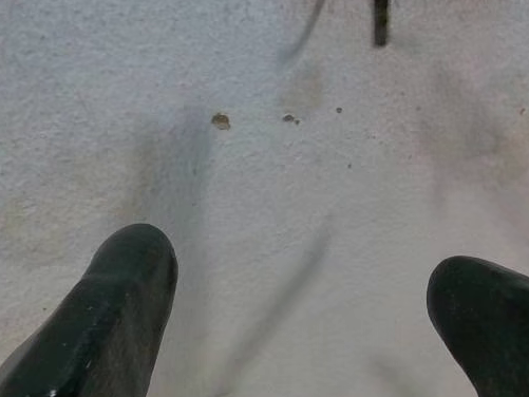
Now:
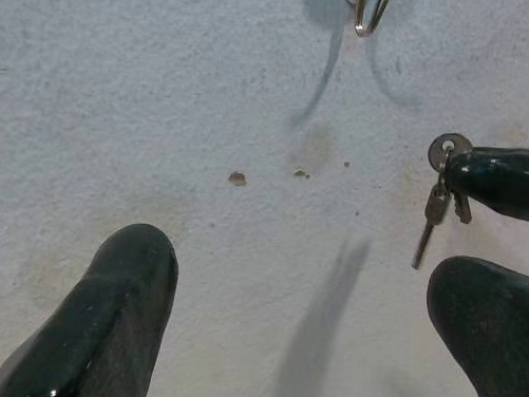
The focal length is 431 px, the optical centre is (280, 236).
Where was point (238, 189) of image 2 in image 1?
[221, 133]
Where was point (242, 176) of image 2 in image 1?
[226, 119]
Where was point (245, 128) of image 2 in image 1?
[229, 63]
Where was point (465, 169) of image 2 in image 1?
moved
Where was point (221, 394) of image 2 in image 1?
[206, 356]
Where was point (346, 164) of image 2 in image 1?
[339, 110]
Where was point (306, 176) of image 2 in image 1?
[296, 122]
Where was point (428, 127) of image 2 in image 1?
[426, 72]
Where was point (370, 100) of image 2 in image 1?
[365, 38]
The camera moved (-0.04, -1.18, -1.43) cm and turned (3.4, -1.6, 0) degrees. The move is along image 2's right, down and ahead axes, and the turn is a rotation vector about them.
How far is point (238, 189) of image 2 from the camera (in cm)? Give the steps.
Match in image 1: (221, 133)
Lens distortion: small
Without the rotation = (221, 133) rotated by (-3.4, 1.6, 0) degrees = (234, 160)
Parallax in y = 160 - 189 = -29 px
Pixels from centre = 160 - 236 = -76 px
Depth = (focal length * move down - pixels from centre * move ahead) / parallax = (431 * (-1.18) - (-76) * (-1.43)) / (-29) = (-508.58 - 108.68) / (-29) = -617.26 / (-29) = 21.3 cm
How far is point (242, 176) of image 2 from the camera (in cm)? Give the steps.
Match in image 1: (226, 119)
Lens distortion: small
Without the rotation = (226, 119) rotated by (-3.4, 1.6, 0) degrees = (239, 146)
Parallax in y = 146 - 176 = -30 px
Pixels from centre = 146 - 236 = -90 px
Depth = (focal length * move down - pixels from centre * move ahead) / parallax = (431 * (-1.18) - (-90) * (-1.43)) / (-30) = (-508.58 - 128.7) / (-30) = -637.28 / (-30) = 21.2 cm
